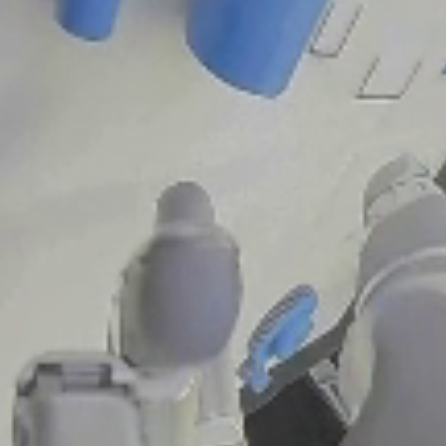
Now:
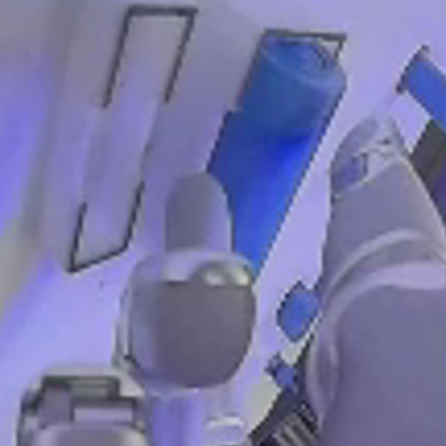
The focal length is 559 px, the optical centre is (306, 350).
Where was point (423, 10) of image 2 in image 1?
out of view
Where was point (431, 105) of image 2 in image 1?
out of view
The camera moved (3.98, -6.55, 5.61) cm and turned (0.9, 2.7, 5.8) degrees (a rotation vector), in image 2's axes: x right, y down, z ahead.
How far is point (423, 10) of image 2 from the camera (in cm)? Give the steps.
Match in image 1: out of view, so can't triangulate
Estimated depth ≈ 22.0 cm
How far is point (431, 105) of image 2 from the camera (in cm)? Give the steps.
Match in image 1: out of view, so can't triangulate
Estimated depth ≈ 22.4 cm
